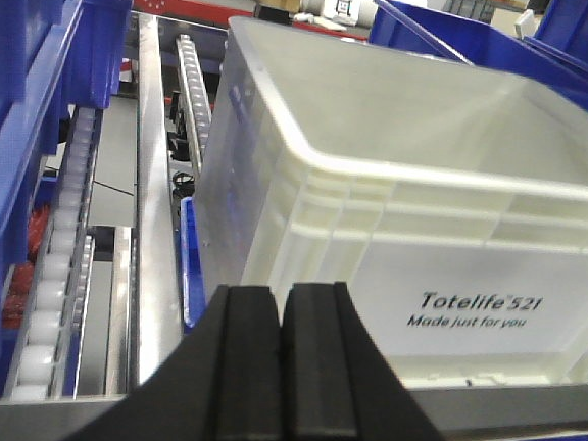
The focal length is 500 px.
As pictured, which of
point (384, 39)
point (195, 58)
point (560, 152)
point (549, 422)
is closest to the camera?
point (549, 422)

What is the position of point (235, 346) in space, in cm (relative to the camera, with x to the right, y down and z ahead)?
(-1.1, 2.4, 9.8)

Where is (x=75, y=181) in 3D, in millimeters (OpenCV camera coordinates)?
(-254, -46, 586)

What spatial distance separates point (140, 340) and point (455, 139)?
0.441 meters

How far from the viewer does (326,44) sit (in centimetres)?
52.6

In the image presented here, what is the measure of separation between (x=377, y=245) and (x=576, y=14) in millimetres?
1101

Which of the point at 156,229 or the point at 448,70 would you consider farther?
the point at 448,70

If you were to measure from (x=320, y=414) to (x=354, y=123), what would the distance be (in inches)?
20.83

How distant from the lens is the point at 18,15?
0.311 metres

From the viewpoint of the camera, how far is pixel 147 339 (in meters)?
0.389

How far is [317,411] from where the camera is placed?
8.1cm

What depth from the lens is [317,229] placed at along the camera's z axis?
31.9cm

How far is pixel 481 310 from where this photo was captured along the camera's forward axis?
416 mm

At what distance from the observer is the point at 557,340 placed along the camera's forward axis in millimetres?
463

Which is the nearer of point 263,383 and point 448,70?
point 263,383

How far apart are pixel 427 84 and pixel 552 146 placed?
157 mm

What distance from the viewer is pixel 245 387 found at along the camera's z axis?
89 millimetres

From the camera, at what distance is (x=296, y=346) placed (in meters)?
0.095

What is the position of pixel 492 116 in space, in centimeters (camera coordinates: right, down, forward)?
(24.1, -12.7, 62.5)

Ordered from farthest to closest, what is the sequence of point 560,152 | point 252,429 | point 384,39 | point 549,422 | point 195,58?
1. point 384,39
2. point 195,58
3. point 560,152
4. point 549,422
5. point 252,429

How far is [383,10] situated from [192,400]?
132.1 centimetres

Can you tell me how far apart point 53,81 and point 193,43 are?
828mm
